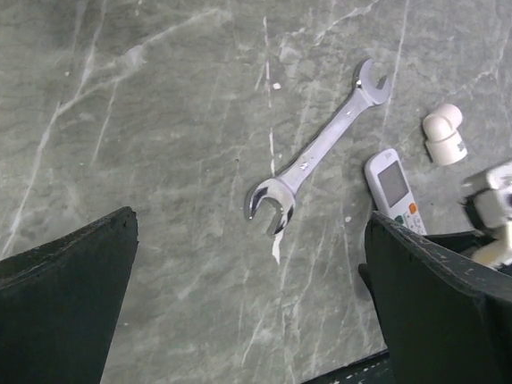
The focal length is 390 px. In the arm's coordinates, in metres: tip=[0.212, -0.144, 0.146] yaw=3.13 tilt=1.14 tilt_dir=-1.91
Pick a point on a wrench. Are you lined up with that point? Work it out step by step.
Wrench: at (277, 189)
Where the gripper would land, going straight down: (140, 221)
Error right in the image ≈ 0.109 m
Error up in the image ≈ 0.028 m
Image right, in the arm's axes = (cos(yaw), sin(yaw)) = (cos(3.13), sin(3.13)) = (-1.000, 0.012)
Image up, in the arm's axes = (-sin(yaw), cos(yaw)) = (-0.012, -1.000)
Move = error right × image right + error up × image up = 0.109 × (-1.000, 0.012) + 0.028 × (-0.012, -1.000) = (-0.109, -0.027) m
New position = tip + move = (0.212, -0.144) + (-0.109, -0.027) = (0.103, -0.171) m
Length of the move = √((-0.109)² + (-0.027)²) = 0.112 m
Lined up (within 0.02 m)? 0.112 ≥ 0.02, so no
